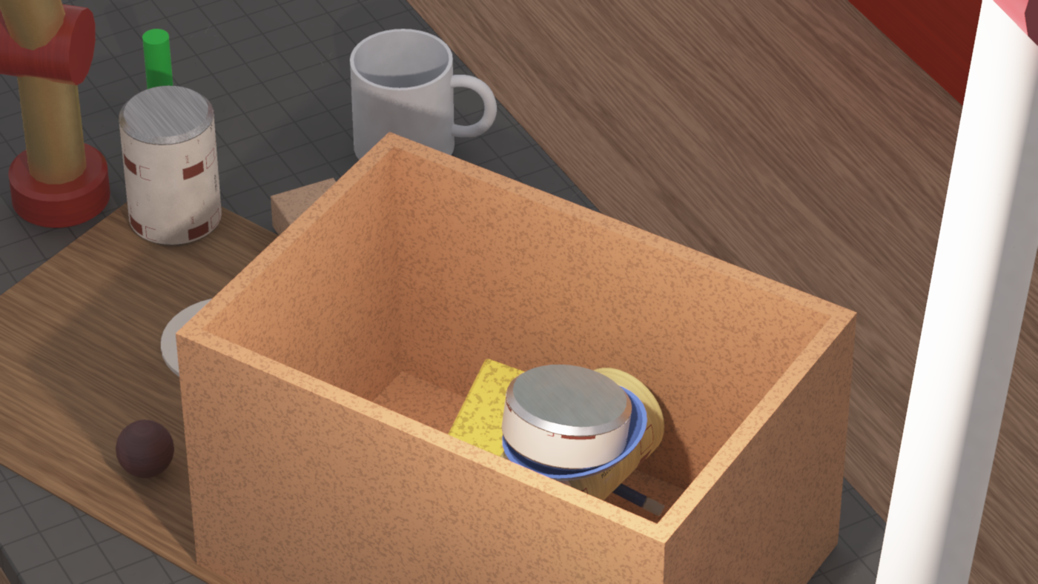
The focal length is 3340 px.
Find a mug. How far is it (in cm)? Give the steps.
Position in the image: (410, 92)
Edges: (351, 95), (490, 89)
Apparent span = sqrt((490 - 351)^2 + (95 - 89)^2) = 139 px
True span: about 11.3 cm
Distance = focal length * true span / apparent span = 3340 * 11.3 / 139 = 271.5 cm
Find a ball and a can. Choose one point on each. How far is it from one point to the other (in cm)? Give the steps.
Ball: at (144, 448), depth: about 243.0 cm
Can: at (170, 165), depth: about 260.4 cm
Gap in the image plane: about 21.3 cm
Depth gap = 260.4 - 243.0 = 17.4 cm
Total distance = sqrt(gap in the image plane^2 + depth gap^2) = sqrt(21.3^2 + 17.4^2) = 27.5 cm
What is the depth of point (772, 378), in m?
2.325
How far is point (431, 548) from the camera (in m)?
2.229
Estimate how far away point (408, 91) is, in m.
2.676
